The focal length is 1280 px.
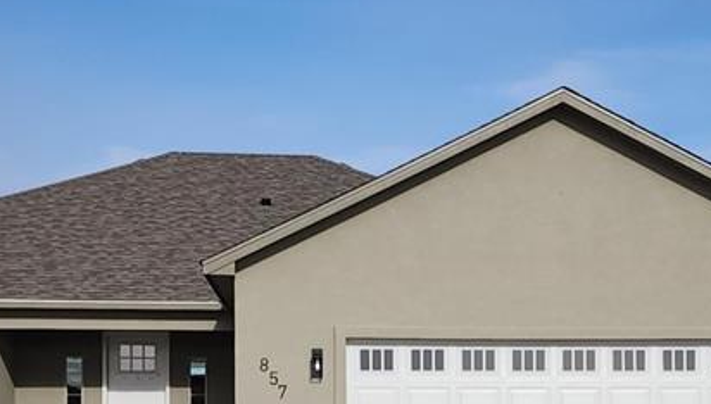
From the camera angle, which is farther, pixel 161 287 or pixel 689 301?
pixel 161 287

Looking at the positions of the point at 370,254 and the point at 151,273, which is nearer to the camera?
the point at 370,254

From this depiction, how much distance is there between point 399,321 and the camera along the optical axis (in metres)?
15.2

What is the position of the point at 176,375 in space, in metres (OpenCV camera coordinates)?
(-2.84, 2.78, 20.55)

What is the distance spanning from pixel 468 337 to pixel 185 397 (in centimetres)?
682

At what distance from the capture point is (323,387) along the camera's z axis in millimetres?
15134

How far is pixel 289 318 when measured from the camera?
15.2 m

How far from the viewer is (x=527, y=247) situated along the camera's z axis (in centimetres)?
1540

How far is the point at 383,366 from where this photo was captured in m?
15.3

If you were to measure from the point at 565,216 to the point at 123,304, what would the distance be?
22.7 feet

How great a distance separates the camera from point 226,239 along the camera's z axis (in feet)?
71.5

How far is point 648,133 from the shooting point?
15.3 meters

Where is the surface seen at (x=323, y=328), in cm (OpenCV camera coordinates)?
(-37, 151, 1522)

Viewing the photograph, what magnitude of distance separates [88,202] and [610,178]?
35.8ft

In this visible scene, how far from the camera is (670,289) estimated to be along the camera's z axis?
50.5ft

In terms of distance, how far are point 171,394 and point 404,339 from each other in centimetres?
644

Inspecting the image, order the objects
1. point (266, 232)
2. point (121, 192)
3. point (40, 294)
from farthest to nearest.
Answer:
point (121, 192) → point (40, 294) → point (266, 232)

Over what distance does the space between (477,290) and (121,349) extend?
7.47 metres

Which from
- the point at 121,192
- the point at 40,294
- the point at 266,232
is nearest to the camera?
the point at 266,232

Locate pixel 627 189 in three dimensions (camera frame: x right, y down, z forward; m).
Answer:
(3.33, -0.16, 15.50)

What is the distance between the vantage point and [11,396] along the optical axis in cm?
2012

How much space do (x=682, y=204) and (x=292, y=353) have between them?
16.7 feet

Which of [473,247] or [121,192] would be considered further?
[121,192]
